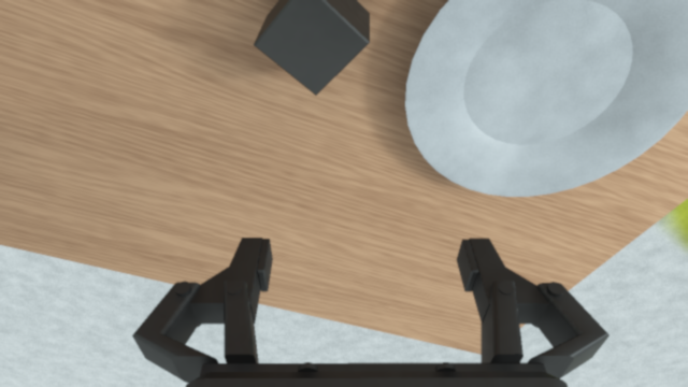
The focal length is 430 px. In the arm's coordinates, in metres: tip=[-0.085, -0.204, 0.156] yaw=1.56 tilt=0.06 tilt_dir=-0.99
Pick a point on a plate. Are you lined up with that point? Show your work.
Plate: pixel (546, 89)
Where the gripper would land: (366, 53)
Gap right in the image ~ 0.115 m
Gap up in the image ~ -0.019 m
Image right, in the arm's axes = (cos(yaw), sin(yaw)) = (cos(1.56), sin(1.56)) = (0.011, 1.000)
Image up, in the arm's axes = (-sin(yaw), cos(yaw)) = (-1.000, 0.011)
Move = gap right * image right + gap up * image up = 0.115 * (0.011, 1.000) + (-0.019) * (-1.000, 0.011) = (0.020, 0.115) m
Goal = tip + move = (-0.085, -0.204) + (0.020, 0.115) = (-0.065, -0.089) m
Distance to move = sqrt(0.020**2 + 0.115**2) = 0.117 m
Lined up (within 0.02 m)? 0.117 >= 0.02, so no
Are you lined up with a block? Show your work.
Block: pixel (314, 38)
Where the gripper would land: (366, 53)
Gap right in the image ~ -0.028 m
Gap up in the image ~ 0.026 m
Image right, in the arm's axes = (cos(yaw), sin(yaw)) = (cos(1.56), sin(1.56)) = (0.011, 1.000)
Image up, in the arm's axes = (-sin(yaw), cos(yaw)) = (-1.000, 0.011)
Move = gap right * image right + gap up * image up = -0.028 * (0.011, 1.000) + 0.026 * (-1.000, 0.011) = (-0.026, -0.028) m
Goal = tip + move = (-0.085, -0.204) + (-0.026, -0.028) = (-0.111, -0.232) m
Distance to move = sqrt((-0.026)**2 + (-0.028)**2) = 0.038 m
Lined up (within 0.02 m)? 0.038 >= 0.02, so no
